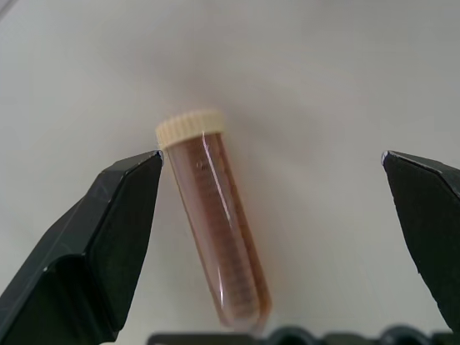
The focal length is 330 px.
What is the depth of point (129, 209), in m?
0.07
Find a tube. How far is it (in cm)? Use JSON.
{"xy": [218, 221], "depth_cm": 16.7}
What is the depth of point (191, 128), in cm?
17.0
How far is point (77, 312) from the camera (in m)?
0.06
